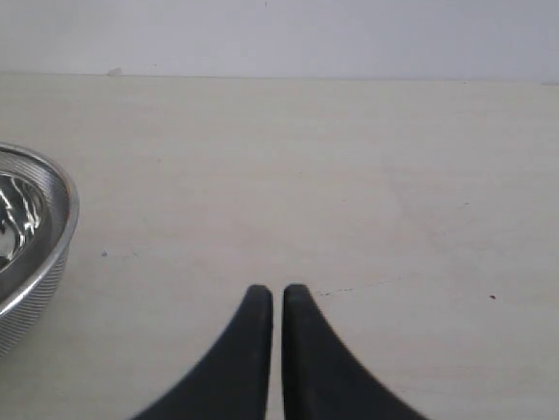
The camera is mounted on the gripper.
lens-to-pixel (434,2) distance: 23.5in
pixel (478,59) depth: 25.4in
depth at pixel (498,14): 23.9in
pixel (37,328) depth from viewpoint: 12.4in
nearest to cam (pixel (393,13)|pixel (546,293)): pixel (546,293)
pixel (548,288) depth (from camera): 13.7in
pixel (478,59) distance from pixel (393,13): 5.5in
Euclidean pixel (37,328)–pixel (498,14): 24.5in
